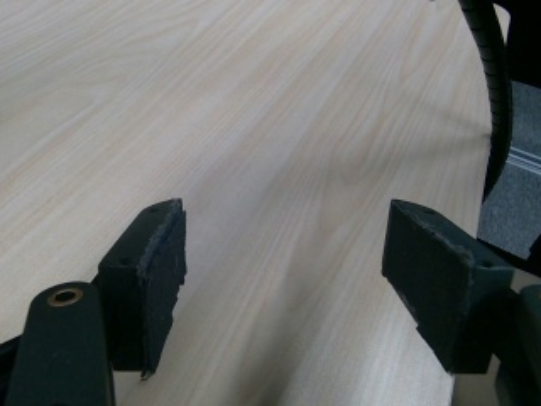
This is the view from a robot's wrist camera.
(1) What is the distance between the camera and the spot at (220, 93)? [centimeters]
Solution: 24.1cm
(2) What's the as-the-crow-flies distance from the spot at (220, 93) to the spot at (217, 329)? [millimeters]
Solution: 155mm
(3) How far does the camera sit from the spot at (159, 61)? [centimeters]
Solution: 25.6cm
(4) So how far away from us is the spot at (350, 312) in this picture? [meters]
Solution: 0.159m
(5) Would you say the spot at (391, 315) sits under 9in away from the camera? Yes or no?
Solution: yes
